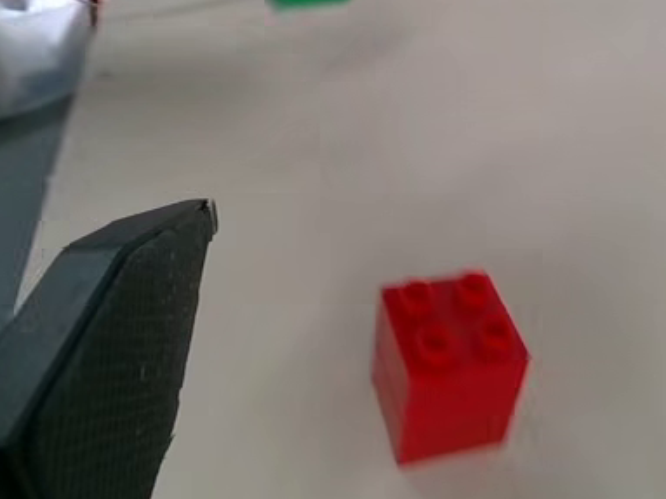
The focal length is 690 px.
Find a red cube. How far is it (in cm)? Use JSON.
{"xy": [449, 348], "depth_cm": 17.1}
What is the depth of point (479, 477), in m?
0.18
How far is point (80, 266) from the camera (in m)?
0.07
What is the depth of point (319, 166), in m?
0.29
